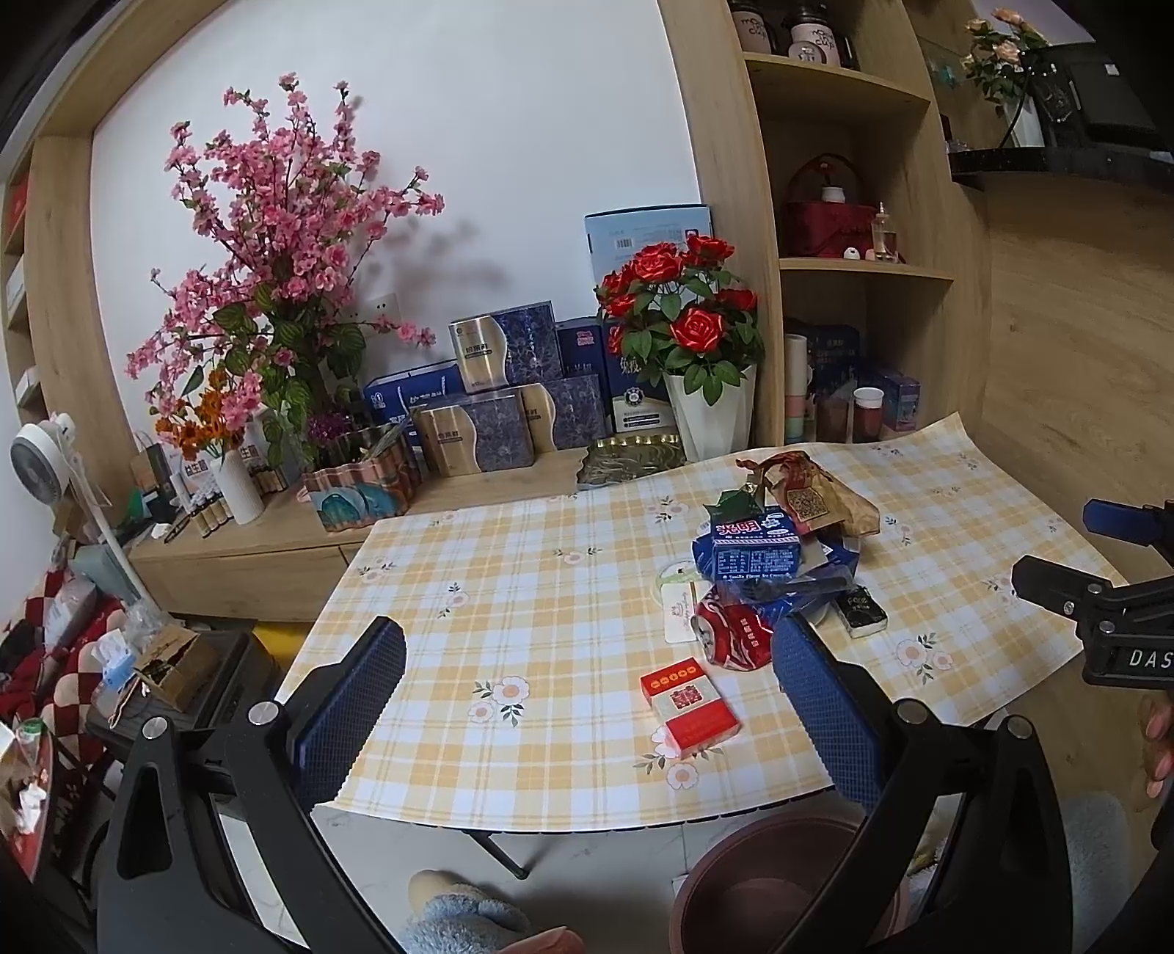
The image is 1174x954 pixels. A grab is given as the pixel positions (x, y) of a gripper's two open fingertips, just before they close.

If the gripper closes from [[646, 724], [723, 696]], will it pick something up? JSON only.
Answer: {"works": true}

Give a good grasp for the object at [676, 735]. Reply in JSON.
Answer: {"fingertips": [[647, 728], [723, 694]]}

